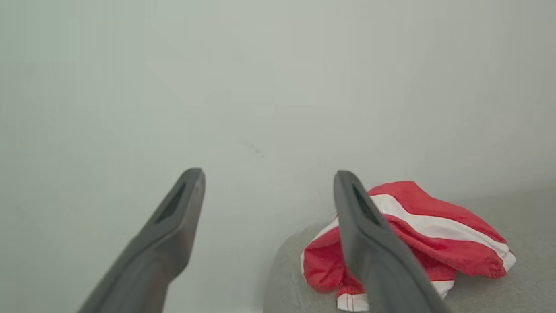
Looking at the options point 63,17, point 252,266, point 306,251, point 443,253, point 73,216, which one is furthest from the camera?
point 252,266

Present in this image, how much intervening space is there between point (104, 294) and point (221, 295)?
2.263 feet

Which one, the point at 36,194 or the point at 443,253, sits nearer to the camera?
the point at 443,253

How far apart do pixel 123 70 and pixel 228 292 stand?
485 mm

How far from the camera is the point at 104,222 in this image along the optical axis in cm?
60.8

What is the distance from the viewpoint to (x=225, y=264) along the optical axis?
2.204 feet

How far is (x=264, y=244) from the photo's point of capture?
672mm

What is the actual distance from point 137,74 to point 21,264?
434 mm

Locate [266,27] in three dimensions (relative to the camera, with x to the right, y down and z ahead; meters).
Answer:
(-0.021, -0.217, 0.555)

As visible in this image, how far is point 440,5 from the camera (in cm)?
58.2

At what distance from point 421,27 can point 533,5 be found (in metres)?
0.227

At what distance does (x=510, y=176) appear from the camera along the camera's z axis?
0.701 meters

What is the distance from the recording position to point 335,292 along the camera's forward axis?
374 millimetres

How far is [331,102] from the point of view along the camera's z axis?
0.607 meters

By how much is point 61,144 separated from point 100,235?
0.184 metres

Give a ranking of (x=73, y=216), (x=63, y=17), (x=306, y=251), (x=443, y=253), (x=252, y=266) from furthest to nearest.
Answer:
(x=252, y=266), (x=73, y=216), (x=63, y=17), (x=306, y=251), (x=443, y=253)

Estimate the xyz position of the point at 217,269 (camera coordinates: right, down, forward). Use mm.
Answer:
(-128, 235, 673)

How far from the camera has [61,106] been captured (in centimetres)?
54.1

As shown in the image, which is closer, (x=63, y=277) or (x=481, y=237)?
(x=481, y=237)

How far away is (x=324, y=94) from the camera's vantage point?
0.602 meters

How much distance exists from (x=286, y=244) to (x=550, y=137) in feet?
2.011

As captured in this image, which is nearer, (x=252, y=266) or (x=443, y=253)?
(x=443, y=253)

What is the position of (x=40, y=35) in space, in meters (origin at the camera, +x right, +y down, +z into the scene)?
(-0.380, -0.193, 0.508)
